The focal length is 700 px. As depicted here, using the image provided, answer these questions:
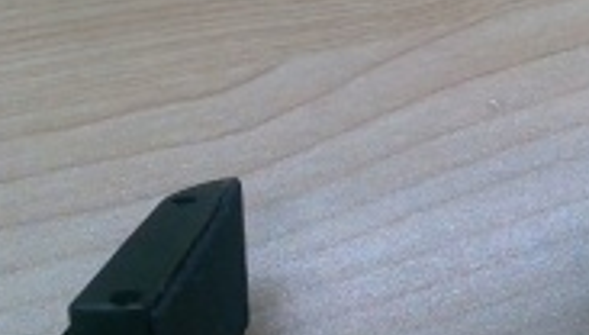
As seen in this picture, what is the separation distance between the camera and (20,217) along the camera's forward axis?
0.123m

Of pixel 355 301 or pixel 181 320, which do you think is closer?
pixel 181 320

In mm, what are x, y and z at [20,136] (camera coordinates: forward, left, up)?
(131, 48, 5)

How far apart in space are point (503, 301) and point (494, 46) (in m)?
0.052

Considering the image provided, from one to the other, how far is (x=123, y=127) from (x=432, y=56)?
2.31 inches

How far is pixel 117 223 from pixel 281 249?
0.028 meters

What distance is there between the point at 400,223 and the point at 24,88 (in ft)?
0.245

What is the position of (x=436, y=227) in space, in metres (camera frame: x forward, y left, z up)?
(0.114, -0.024, -0.010)

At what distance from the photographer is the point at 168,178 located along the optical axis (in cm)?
12.4

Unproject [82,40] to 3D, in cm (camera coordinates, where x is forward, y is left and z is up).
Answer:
(14.2, 4.1, 2.4)

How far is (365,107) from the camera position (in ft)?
0.420

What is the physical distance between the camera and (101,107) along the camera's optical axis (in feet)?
0.437

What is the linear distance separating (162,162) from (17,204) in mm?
25

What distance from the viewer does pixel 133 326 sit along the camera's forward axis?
6.7 centimetres

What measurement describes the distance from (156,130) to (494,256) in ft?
0.208

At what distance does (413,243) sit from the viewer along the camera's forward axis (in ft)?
0.371

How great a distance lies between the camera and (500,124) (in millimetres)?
123

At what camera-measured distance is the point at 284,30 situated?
139 millimetres

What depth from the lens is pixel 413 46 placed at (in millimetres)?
135
